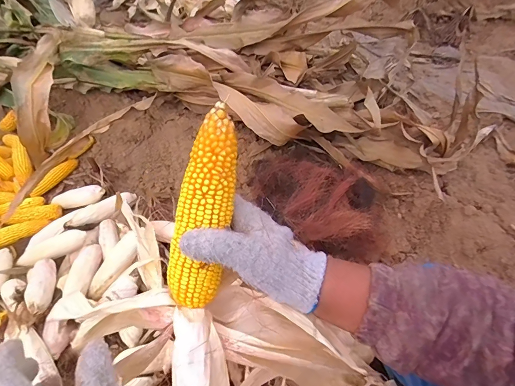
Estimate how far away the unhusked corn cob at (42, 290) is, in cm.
79.2
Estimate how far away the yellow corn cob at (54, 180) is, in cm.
113.4
